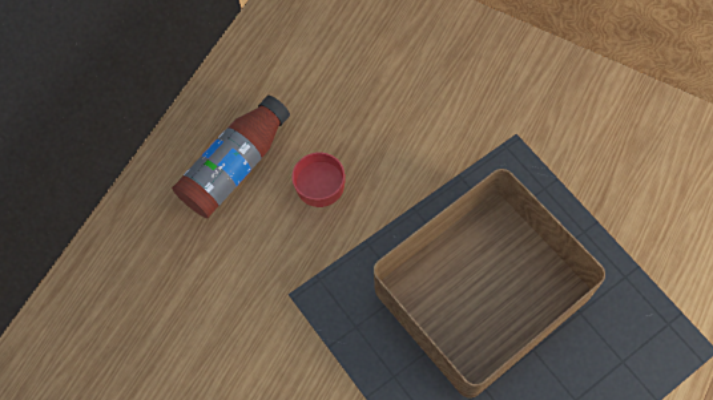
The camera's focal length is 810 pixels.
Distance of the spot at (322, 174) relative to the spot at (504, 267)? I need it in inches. 7.8
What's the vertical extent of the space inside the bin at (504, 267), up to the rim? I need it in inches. 2.1
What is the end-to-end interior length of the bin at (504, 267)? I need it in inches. 6.1
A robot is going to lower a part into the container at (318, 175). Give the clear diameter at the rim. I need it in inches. 1.9
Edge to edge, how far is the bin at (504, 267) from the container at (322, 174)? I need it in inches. 3.5
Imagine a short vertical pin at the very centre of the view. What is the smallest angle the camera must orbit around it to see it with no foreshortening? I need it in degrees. 66
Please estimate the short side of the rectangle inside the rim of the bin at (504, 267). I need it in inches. 5.4
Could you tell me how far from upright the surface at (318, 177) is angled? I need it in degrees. 90
